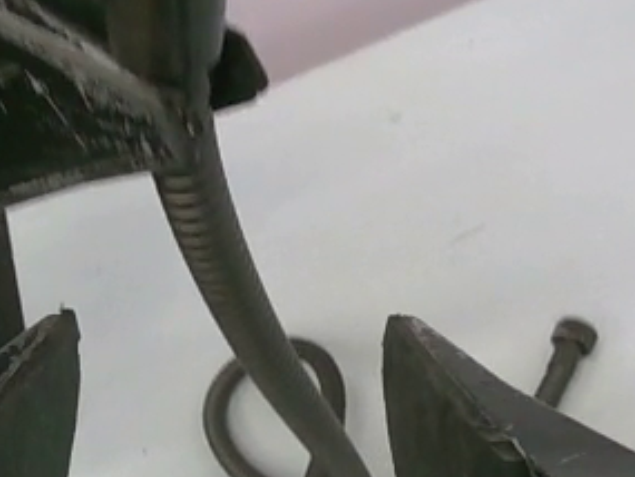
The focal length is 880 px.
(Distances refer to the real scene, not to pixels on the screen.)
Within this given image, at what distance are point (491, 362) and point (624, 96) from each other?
0.25 metres

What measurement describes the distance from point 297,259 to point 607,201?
0.21 m

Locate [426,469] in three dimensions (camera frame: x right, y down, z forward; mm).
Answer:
(14, 31, 117)

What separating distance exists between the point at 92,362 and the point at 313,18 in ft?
1.26

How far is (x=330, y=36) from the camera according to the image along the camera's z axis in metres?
0.82

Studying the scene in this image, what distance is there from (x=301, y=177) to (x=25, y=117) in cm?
52.4

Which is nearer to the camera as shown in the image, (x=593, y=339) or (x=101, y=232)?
(x=593, y=339)

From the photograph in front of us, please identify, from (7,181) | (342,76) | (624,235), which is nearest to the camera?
(7,181)

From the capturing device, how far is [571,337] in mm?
514

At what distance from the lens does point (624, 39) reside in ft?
2.32

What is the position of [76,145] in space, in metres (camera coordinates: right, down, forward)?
(-0.044, -0.017, 0.154)

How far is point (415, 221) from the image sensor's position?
2.035 ft

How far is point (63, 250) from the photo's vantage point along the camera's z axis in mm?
678

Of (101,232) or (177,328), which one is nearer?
(177,328)

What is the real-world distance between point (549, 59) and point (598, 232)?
0.19 m

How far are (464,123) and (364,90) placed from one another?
0.10 m

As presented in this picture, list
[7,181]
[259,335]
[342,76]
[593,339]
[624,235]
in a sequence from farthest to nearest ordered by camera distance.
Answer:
[342,76] → [624,235] → [593,339] → [259,335] → [7,181]

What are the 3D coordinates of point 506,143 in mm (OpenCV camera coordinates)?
(138, -70, 655)

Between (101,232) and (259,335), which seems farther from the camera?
(101,232)

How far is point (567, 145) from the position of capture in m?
0.64

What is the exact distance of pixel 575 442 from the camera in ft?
0.31

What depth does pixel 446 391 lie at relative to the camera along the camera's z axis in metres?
0.11

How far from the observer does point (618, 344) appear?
52.1 cm
